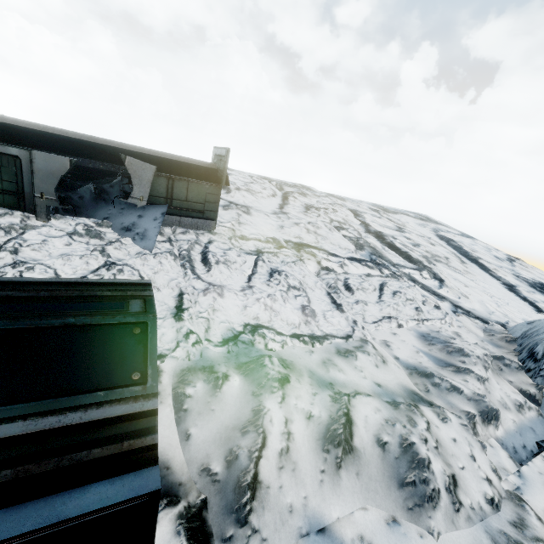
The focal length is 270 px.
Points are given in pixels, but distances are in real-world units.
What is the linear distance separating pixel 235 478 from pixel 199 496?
0.64 meters

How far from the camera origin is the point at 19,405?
2176 mm

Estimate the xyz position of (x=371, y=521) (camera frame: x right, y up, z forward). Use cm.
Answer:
(184, -461, 502)

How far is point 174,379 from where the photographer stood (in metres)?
6.48

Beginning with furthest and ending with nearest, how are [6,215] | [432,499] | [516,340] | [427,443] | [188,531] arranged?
[516,340], [6,215], [427,443], [432,499], [188,531]

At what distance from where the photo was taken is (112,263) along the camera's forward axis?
925 centimetres

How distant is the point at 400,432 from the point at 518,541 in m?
2.49

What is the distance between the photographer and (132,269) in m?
9.45

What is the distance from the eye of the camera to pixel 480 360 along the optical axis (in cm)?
1006

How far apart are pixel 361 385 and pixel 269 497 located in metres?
3.95

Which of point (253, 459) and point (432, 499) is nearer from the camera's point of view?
point (253, 459)

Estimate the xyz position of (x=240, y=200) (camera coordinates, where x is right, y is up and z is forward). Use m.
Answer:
(-2.41, 5.57, 21.09)

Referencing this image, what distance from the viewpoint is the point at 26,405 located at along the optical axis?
2.19 m

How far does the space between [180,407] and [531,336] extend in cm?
1502

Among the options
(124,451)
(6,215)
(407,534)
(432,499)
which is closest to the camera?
(124,451)

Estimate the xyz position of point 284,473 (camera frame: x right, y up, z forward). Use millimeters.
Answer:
(234, -3830, 5160)

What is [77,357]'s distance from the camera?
8.07 ft

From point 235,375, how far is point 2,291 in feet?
16.2

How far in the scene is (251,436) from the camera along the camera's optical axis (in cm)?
540

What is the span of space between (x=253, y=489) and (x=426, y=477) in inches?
144

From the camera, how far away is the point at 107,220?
1202cm

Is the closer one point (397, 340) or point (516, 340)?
point (397, 340)

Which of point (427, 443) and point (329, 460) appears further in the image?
point (427, 443)
